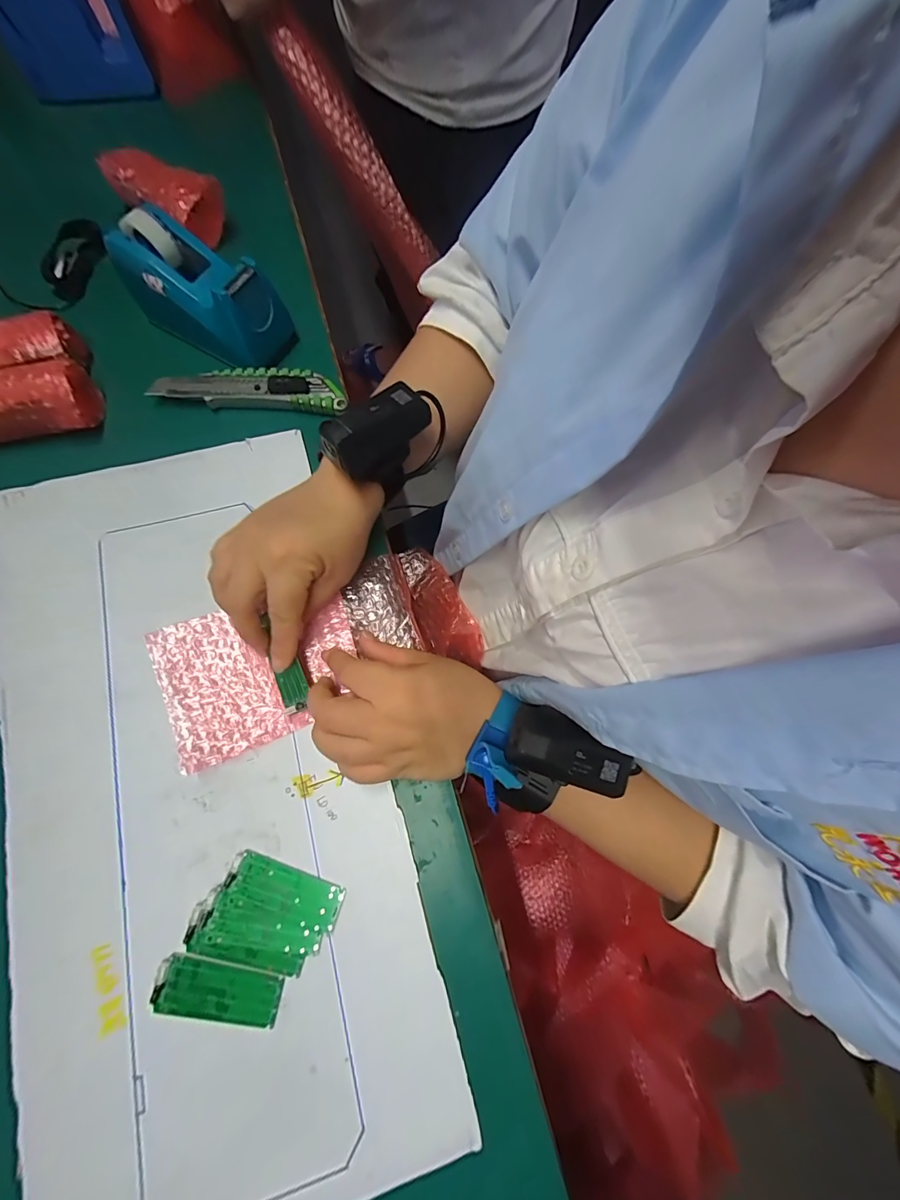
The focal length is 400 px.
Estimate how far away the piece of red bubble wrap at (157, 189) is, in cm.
38.8
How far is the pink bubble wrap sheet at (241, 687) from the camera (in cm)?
30.5
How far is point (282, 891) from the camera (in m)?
0.248
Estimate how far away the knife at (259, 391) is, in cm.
34.7
